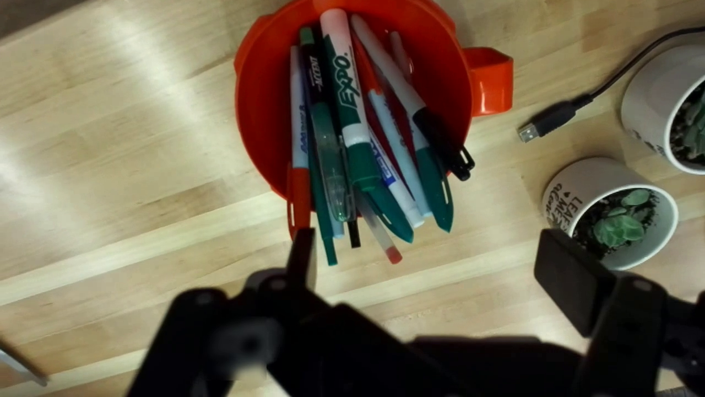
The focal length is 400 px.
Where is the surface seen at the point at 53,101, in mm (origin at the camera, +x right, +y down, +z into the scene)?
(-225, -73, 303)

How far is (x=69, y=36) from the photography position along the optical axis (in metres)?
0.281

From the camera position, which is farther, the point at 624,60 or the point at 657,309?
the point at 624,60

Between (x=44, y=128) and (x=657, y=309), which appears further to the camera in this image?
(x=44, y=128)

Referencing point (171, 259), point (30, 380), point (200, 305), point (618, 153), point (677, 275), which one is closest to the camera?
point (200, 305)

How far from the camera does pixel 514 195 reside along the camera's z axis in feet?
1.161

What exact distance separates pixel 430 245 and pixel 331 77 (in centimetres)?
19.6

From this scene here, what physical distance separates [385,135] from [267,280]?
0.162 meters

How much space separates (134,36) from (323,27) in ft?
0.451

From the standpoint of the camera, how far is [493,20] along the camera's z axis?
0.930ft

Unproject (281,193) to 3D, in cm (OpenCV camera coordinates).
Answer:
(-4.5, -0.3, 25.6)

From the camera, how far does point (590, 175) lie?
315mm

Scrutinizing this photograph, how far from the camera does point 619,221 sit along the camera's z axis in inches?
12.15

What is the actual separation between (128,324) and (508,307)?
397mm

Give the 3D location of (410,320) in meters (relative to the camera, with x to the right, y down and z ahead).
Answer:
(0.061, 0.130, 0.429)

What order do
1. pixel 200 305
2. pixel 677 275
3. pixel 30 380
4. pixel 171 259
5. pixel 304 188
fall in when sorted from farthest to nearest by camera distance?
1. pixel 30 380
2. pixel 677 275
3. pixel 171 259
4. pixel 304 188
5. pixel 200 305

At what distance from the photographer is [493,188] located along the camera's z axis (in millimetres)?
350

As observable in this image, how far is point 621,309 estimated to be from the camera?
9.8 cm

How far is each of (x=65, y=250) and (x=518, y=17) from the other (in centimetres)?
42.9

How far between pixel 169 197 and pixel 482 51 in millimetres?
272

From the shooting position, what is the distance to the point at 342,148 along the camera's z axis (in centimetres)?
24.8

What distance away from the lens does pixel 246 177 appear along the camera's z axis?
33.9 cm

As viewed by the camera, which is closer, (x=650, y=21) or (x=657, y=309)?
(x=657, y=309)
